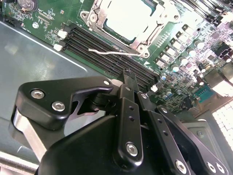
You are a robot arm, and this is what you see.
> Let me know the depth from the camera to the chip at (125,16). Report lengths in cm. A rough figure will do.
around 16 centimeters
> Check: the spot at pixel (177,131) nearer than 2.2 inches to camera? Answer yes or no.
no
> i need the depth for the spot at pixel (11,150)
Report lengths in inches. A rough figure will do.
around 4 inches
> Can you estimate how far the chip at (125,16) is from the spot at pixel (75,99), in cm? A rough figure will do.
around 12 centimeters
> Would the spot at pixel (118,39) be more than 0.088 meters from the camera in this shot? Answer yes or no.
yes
